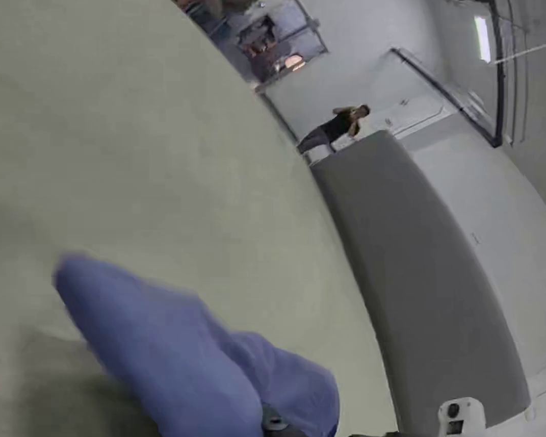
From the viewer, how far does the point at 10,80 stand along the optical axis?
129 millimetres

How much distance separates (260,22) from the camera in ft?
19.733

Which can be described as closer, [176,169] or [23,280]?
[23,280]

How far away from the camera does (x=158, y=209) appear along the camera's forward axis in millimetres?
216

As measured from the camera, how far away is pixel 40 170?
0.129m

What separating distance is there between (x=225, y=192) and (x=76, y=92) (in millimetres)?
208

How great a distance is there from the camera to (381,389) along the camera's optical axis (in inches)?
28.40

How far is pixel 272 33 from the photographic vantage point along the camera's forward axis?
20.730ft

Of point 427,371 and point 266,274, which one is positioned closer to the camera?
point 266,274

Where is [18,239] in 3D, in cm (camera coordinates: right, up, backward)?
(-11.7, -0.4, -10.0)

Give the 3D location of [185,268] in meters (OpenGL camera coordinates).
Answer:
(-0.065, -0.037, -0.207)

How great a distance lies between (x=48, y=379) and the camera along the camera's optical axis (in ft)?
0.263

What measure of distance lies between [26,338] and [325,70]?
323.99 inches

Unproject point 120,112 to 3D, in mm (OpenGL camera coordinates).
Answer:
(-134, 103, -234)

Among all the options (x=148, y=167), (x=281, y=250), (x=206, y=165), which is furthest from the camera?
(x=281, y=250)

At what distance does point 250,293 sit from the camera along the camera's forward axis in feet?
0.926

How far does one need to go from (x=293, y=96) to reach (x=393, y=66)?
3.000 meters

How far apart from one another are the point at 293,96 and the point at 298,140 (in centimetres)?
143.5

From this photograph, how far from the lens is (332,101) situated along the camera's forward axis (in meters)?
7.871

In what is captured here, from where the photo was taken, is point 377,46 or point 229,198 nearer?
point 229,198

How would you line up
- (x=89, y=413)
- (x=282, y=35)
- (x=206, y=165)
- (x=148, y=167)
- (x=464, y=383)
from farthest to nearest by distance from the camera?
(x=282, y=35) > (x=464, y=383) > (x=206, y=165) > (x=148, y=167) > (x=89, y=413)

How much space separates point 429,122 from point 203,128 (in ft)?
28.369

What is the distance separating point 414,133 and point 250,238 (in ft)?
27.936
